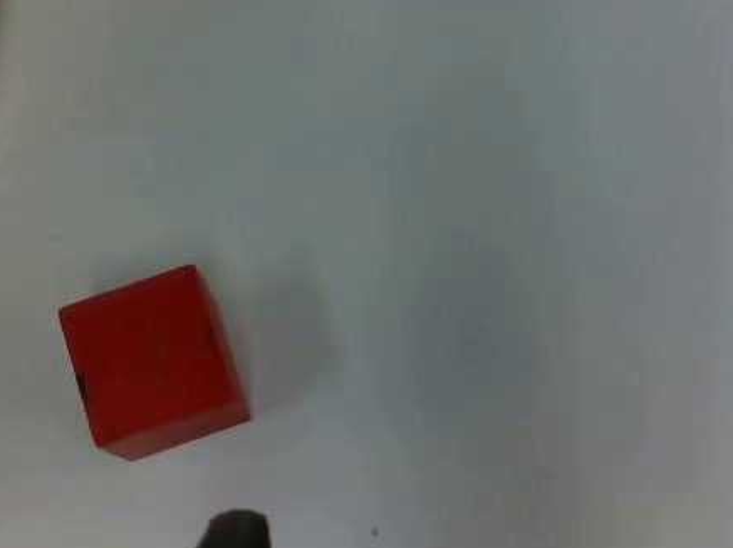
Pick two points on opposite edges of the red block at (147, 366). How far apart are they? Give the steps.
Real size ≈ 5.0 cm
Endpoints: (80, 389), (225, 340)
Apparent size = √((225 − 80)² + (389 − 340)²) = 153 px
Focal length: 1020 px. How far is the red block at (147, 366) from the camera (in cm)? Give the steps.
Distance from the camera = focal length × real size ÷ apparent size = 1020 × 5.0 ÷ 153 = 33.3 cm
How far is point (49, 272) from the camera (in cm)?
40.1
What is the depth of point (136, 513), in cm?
37.7
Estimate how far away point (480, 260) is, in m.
0.392
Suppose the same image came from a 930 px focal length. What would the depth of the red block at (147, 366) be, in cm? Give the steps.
Distance from the camera = focal length × real size ÷ apparent size = 930 × 5.0 ÷ 153 = 30.4 cm
